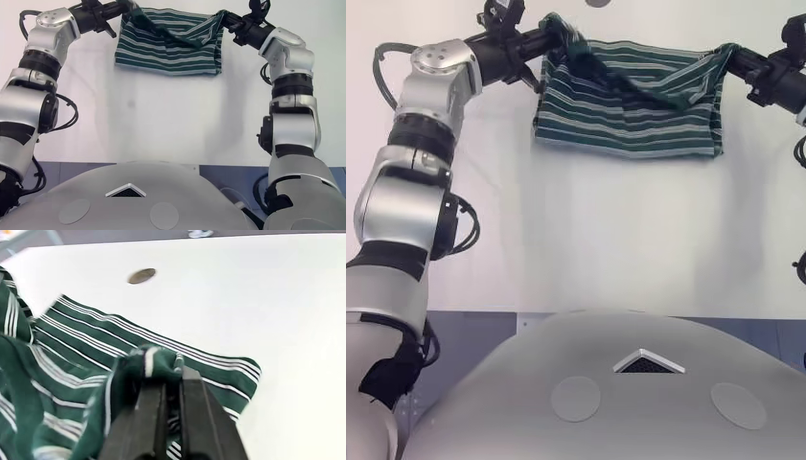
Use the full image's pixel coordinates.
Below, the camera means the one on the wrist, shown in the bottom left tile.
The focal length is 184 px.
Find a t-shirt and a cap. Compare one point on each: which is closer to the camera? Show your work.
T-shirt: pixel (59, 367), depth ≈ 20.0 cm
Cap: pixel (142, 276), depth ≈ 33.2 cm
Depths: 20.0 < 33.2
Answer: t-shirt
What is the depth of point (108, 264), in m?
0.397
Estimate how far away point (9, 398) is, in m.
0.181
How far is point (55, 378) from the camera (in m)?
0.183
